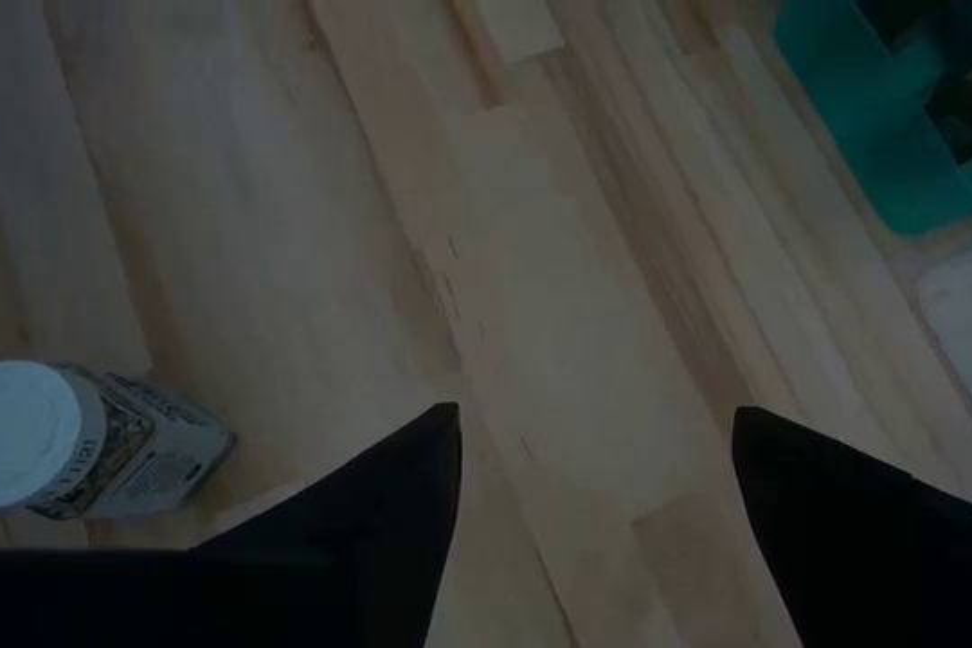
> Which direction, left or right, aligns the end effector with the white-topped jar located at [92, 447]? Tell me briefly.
Left, that's it.
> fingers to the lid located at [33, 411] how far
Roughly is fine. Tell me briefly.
roughly 0.18 metres
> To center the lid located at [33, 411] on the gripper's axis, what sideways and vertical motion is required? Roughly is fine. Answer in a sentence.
It's 0.17 metres left and 0.03 metres down in the gripper's frame.
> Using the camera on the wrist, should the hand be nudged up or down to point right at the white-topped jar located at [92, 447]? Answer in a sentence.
Go down.
